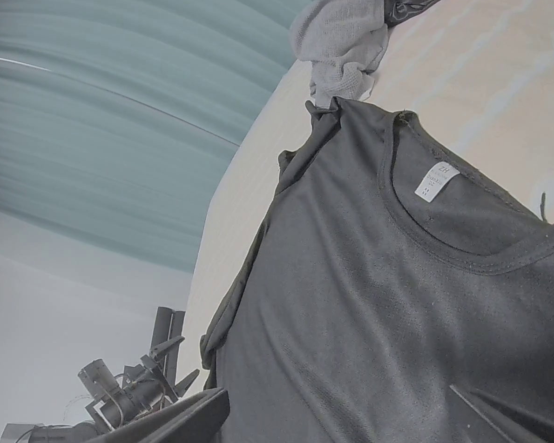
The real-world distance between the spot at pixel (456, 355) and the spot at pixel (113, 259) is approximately 2907 mm.
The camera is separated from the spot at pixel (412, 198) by 164 mm.
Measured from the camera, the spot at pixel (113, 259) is 2342 mm away.
